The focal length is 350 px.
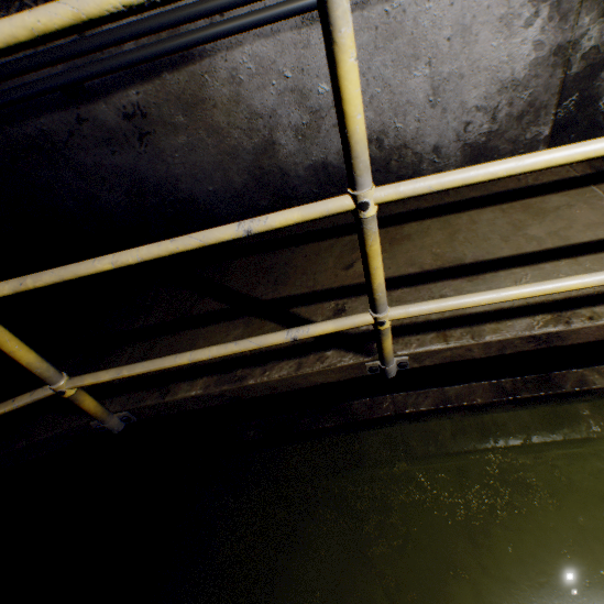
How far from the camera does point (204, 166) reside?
2237mm

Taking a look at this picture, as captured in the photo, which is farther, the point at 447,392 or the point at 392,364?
the point at 447,392

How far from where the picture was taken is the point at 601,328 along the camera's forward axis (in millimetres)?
1290

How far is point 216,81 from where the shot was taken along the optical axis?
1917 millimetres

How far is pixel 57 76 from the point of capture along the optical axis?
171 centimetres

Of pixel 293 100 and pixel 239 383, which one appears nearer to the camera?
pixel 239 383

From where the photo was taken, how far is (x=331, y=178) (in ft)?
7.66

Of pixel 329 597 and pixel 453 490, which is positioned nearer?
pixel 329 597

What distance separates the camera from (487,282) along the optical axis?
5.07 ft

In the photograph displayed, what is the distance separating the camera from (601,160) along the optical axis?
1961mm

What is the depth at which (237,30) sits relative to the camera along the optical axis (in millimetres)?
1676

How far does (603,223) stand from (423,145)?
3.51ft

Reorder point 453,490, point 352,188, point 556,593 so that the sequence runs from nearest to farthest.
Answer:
point 352,188 → point 556,593 → point 453,490

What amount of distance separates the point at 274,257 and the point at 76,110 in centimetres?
134

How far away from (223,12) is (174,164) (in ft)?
2.86

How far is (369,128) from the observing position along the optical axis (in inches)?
83.0

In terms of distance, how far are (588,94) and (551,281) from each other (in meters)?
1.64

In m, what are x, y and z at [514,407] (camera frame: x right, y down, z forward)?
(1.18, 0.58, 1.92)

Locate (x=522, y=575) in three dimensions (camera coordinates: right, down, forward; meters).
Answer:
(1.00, 1.24, 1.58)

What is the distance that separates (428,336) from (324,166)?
1.38m

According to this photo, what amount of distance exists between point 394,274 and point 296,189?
102cm

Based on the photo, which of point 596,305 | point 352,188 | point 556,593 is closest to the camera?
point 352,188

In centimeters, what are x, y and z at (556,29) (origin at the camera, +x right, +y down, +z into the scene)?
(132, -141, 175)
